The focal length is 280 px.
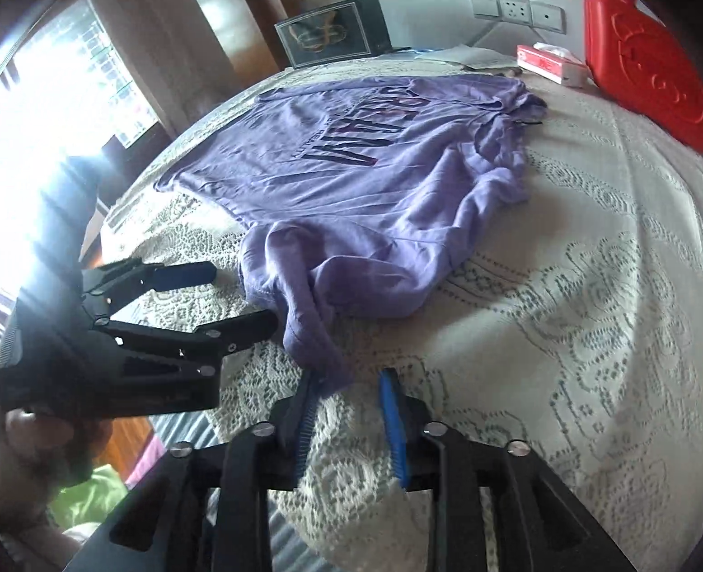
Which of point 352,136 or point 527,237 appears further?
point 352,136

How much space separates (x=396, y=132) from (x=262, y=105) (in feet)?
1.23

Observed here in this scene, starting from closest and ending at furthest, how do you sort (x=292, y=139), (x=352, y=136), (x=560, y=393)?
(x=560, y=393)
(x=352, y=136)
(x=292, y=139)

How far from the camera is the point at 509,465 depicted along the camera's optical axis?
0.172 feet

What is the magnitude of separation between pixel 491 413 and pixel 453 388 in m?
0.02

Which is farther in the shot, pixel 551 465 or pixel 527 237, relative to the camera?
pixel 527 237

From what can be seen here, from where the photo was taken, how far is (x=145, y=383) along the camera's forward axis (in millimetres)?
81

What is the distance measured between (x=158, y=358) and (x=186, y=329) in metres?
0.11

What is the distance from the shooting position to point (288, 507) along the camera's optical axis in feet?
0.34

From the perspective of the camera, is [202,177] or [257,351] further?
[202,177]

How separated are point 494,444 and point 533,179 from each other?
0.19 metres

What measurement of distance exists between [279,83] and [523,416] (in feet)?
2.67

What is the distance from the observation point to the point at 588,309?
0.12 metres

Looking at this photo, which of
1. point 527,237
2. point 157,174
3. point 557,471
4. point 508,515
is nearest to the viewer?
point 508,515

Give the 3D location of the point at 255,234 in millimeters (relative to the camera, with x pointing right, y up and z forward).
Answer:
(-69, 38, 192)

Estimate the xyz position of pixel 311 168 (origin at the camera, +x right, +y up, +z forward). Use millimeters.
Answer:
(-38, 115, 253)

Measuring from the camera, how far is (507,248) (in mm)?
151

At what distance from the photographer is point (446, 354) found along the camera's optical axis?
0.13 meters

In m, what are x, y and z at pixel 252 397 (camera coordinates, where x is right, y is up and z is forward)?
(-0.057, -0.064, 0.145)

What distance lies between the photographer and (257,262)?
0.17m

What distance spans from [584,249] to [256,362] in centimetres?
22.3

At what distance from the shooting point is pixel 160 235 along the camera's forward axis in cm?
28.6

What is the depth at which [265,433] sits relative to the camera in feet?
0.23
